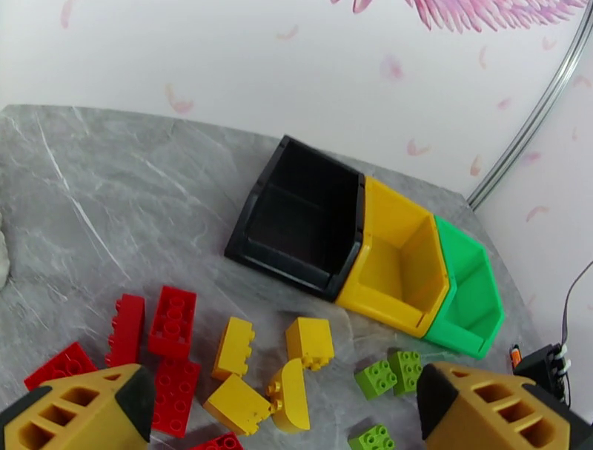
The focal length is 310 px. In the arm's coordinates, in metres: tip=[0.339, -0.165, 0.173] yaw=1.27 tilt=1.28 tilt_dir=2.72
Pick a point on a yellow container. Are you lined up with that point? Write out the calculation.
Yellow container: pixel (396, 285)
Going straight down, the gripper lands at: (207, 432)
Offset right in the image ≈ 0.224 m
Offset up in the image ≈ 0.199 m
Image right, in the arm's axes = (cos(yaw), sin(yaw)) = (cos(1.27), sin(1.27)) = (0.296, 0.955)
Image up, in the arm's axes = (-sin(yaw), cos(yaw)) = (-0.955, 0.296)
Move = offset right × image right + offset up × image up = 0.224 × (0.296, 0.955) + 0.199 × (-0.955, 0.296) = (-0.124, 0.273) m
Target = tip + move = (0.339, -0.165) + (-0.124, 0.273) = (0.215, 0.108) m
Distance to move = √((-0.124)² + 0.273²) = 0.300 m
Lined up (within 0.02 m)? 0.300 ≥ 0.02, so no
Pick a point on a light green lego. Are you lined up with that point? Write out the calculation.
Light green lego: pixel (375, 380)
Going straight down, the gripper lands at: (207, 432)
Offset right in the image ≈ 0.152 m
Offset up in the image ≈ 0.057 m
Image right, in the arm's axes = (cos(yaw), sin(yaw)) = (cos(1.27), sin(1.27)) = (0.296, 0.955)
Image up, in the arm's axes = (-sin(yaw), cos(yaw)) = (-0.955, 0.296)
Move = offset right × image right + offset up × image up = 0.152 × (0.296, 0.955) + 0.057 × (-0.955, 0.296) = (-0.009, 0.162) m
Target = tip + move = (0.339, -0.165) + (-0.009, 0.162) = (0.330, -0.003) m
Distance to move = √((-0.009)² + 0.162²) = 0.162 m
Lined up (within 0.02 m)? 0.162 ≥ 0.02, so no
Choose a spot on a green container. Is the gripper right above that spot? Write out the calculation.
Green container: pixel (470, 317)
Going straight down, the gripper lands at: (207, 432)
Offset right in the image ≈ 0.347 m
Offset up in the image ≈ 0.150 m
Image right, in the arm's axes = (cos(yaw), sin(yaw)) = (cos(1.27), sin(1.27)) = (0.296, 0.955)
Image up, in the arm's axes = (-sin(yaw), cos(yaw)) = (-0.955, 0.296)
Move = offset right × image right + offset up × image up = 0.347 × (0.296, 0.955) + 0.150 × (-0.955, 0.296) = (-0.041, 0.376) m
Target = tip + move = (0.339, -0.165) + (-0.041, 0.376) = (0.298, 0.211) m
Distance to move = √((-0.041)² + 0.376²) = 0.378 m
Lined up (within 0.02 m)? 0.378 ≥ 0.02, so no
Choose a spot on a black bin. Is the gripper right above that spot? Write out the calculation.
Black bin: pixel (297, 232)
Going straight down, the gripper lands at: (207, 432)
Offset right in the image ≈ 0.081 m
Offset up in the image ≈ 0.248 m
Image right, in the arm's axes = (cos(yaw), sin(yaw)) = (cos(1.27), sin(1.27)) = (0.296, 0.955)
Image up, in the arm's axes = (-sin(yaw), cos(yaw)) = (-0.955, 0.296)
Move = offset right × image right + offset up × image up = 0.081 × (0.296, 0.955) + 0.248 × (-0.955, 0.296) = (-0.213, 0.151) m
Target = tip + move = (0.339, -0.165) + (-0.213, 0.151) = (0.126, -0.014) m
Distance to move = √((-0.213)² + 0.151²) = 0.261 m
Lined up (within 0.02 m)? 0.261 ≥ 0.02, so no
